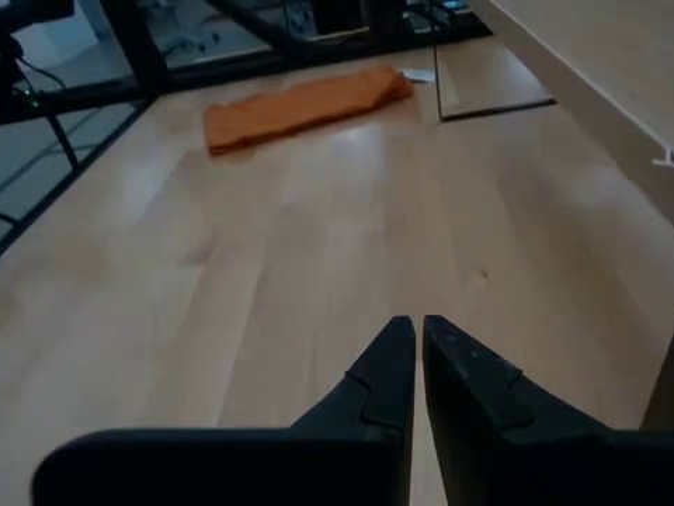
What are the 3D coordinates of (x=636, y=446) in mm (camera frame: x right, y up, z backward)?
(23, -15, -32)

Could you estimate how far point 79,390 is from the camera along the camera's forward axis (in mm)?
271

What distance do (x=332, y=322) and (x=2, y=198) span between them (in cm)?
44.5

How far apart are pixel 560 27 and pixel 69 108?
799mm

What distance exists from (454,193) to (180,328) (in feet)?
0.708

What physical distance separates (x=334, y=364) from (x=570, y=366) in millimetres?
118

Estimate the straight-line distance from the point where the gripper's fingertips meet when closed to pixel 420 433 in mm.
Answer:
116

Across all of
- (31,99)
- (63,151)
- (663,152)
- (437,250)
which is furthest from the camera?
(31,99)

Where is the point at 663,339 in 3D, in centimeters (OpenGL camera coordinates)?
(16.0, -4.2, -20.9)

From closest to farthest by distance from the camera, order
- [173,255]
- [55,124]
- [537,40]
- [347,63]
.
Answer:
[537,40] < [173,255] < [347,63] < [55,124]

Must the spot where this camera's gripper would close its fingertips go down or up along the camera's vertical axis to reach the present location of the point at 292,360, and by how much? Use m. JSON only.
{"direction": "down", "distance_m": 0.040}

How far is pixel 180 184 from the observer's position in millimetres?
453

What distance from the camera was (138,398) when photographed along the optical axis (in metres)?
0.256

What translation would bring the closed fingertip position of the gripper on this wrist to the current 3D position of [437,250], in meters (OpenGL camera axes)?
(0.047, 0.020, -0.188)

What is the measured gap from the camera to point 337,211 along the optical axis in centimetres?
35.9

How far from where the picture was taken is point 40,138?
67.0 centimetres

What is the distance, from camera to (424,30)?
2.127 ft

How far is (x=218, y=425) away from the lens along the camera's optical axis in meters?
0.231

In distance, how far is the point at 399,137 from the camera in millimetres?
439

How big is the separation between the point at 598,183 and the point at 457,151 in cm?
12.2

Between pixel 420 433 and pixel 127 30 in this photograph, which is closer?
pixel 420 433

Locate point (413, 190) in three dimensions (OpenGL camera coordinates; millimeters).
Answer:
(61, 50, -360)

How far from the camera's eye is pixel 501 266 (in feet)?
0.894

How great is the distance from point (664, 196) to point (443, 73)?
1.712 feet

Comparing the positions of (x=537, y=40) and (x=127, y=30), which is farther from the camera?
(x=127, y=30)

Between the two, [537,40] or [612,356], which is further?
[612,356]

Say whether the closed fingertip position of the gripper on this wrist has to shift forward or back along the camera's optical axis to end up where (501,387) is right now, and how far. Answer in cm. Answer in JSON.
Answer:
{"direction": "back", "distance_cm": 4.1}
